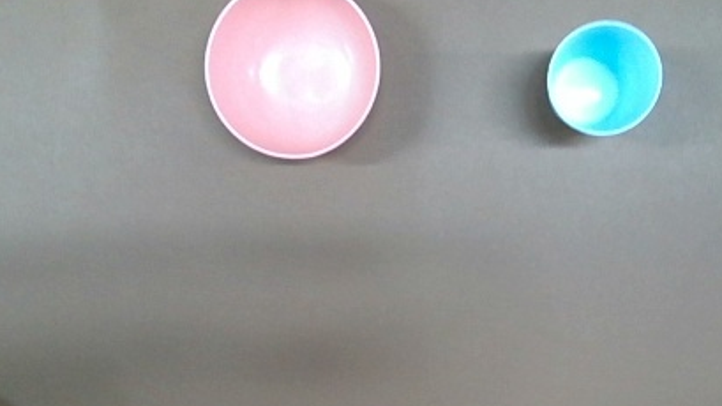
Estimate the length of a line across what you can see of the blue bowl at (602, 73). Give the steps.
Physical size ≈ 8.2 cm
Opposite edges: (604, 22), (604, 135)
Apparent size = 135 − 22 = 113 px
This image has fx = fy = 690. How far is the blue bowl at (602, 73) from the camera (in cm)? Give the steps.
Distance from the camera = focal length × physical size / apparent size = 690 × 8.2 / 113 = 50.1 cm
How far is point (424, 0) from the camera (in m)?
0.546
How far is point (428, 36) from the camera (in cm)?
54.9
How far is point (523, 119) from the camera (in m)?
0.551
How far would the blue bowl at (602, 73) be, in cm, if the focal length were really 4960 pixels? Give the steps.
Distance from the camera = focal length × physical size / apparent size = 4960 × 8.2 / 113 = 359.9 cm
